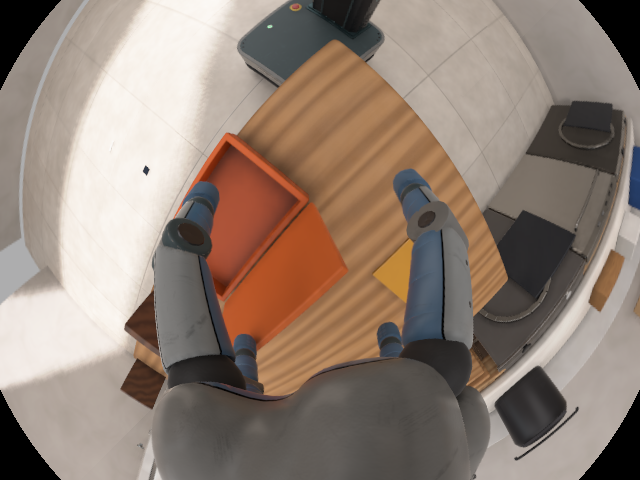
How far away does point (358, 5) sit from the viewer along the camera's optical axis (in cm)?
38.1

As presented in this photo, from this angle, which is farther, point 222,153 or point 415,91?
point 415,91

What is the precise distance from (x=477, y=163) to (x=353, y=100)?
51.69 inches

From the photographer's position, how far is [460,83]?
857 mm

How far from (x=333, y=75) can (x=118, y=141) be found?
4.982ft

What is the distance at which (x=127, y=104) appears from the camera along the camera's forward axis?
748 mm

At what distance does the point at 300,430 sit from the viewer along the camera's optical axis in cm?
2.2

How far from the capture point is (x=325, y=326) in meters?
0.400

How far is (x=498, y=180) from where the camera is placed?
111.2cm

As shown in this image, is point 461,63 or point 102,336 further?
point 102,336

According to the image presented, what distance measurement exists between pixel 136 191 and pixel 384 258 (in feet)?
4.826

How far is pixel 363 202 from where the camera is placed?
12.16 inches

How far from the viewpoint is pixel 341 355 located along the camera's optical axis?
0.442 metres

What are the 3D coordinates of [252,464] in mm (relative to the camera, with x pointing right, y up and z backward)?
(-11, -38, -20)

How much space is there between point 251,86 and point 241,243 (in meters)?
0.975

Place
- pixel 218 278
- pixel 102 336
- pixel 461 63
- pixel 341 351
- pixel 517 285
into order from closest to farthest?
pixel 218 278, pixel 341 351, pixel 517 285, pixel 461 63, pixel 102 336

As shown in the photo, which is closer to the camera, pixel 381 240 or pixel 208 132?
pixel 381 240

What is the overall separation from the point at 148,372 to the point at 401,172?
2.782ft

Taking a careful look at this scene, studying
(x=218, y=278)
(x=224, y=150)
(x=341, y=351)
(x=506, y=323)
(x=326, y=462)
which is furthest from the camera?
(x=506, y=323)

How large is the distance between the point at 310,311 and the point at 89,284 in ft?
8.208

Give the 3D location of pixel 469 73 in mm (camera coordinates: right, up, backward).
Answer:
(960, 1069, -821)

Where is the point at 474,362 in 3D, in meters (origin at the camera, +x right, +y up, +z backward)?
(0.732, -0.580, -0.702)

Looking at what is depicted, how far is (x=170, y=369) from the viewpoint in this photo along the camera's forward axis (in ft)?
0.127
